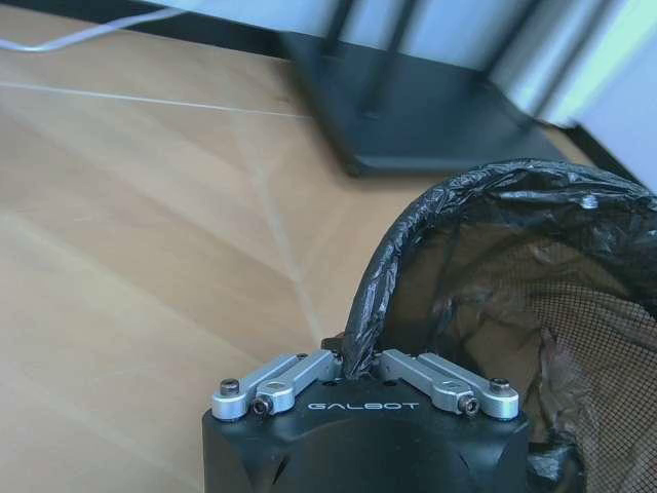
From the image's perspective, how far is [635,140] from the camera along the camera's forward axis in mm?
1237

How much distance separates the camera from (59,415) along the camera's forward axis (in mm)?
376

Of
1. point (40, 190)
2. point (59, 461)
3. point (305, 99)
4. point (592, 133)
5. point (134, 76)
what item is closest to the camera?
point (59, 461)

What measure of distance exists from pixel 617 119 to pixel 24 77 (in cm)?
153.9

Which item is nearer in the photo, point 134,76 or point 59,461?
point 59,461

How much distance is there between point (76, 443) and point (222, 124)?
1.785 feet

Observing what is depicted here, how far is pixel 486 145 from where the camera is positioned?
894 millimetres

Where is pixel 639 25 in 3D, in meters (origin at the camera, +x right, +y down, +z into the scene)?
(0.847, -0.619, 1.101)

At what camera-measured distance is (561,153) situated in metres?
1.040

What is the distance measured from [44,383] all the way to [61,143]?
35.1 cm

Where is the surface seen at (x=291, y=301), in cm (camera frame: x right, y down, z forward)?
(-5.3, 6.9, 55.7)

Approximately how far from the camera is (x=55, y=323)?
0.425 meters

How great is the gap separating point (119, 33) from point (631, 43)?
1.336m

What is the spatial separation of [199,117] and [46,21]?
320 mm

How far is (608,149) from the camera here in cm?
130.3

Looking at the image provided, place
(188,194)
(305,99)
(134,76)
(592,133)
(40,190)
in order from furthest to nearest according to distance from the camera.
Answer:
(592,133), (305,99), (134,76), (188,194), (40,190)

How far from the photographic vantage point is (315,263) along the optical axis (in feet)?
2.020

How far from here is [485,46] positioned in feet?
3.799

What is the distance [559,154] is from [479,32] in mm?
405

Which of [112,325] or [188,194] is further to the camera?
[188,194]

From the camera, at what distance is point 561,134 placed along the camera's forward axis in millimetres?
1378

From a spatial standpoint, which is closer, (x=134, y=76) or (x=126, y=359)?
(x=126, y=359)

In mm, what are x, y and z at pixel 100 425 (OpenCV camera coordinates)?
(-220, 167, 384)
